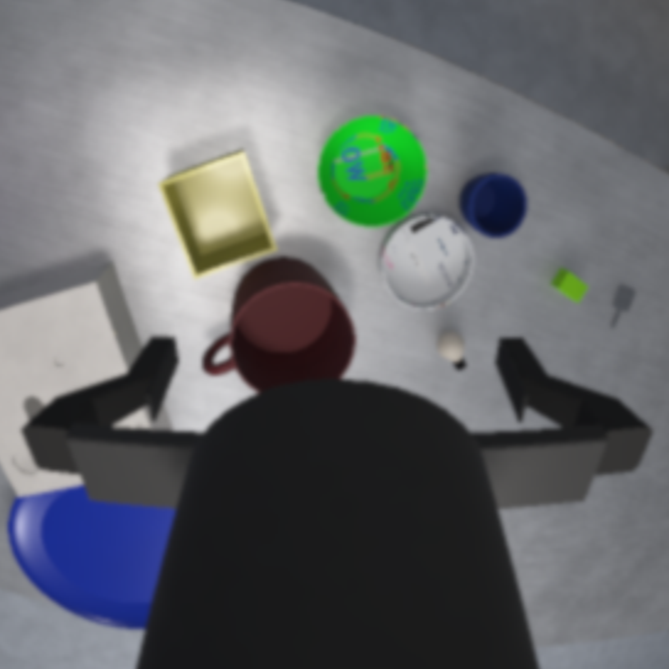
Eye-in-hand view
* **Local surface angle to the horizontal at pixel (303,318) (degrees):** 0°
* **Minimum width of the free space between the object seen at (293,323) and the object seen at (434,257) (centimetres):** 4.4 cm
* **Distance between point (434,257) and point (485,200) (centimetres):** 7.0 cm
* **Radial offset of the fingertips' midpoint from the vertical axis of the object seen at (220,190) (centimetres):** 4.1 cm
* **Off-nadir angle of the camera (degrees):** 23°
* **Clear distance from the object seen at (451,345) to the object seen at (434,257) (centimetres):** 3.0 cm
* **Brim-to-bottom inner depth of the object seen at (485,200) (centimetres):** 4.2 cm
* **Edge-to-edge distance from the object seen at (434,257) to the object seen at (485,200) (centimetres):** 0.7 cm
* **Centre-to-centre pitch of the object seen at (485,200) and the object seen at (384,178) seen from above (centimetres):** 11.0 cm
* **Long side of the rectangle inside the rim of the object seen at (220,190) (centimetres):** 7.0 cm
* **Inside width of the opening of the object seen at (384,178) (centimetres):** 8.6 cm
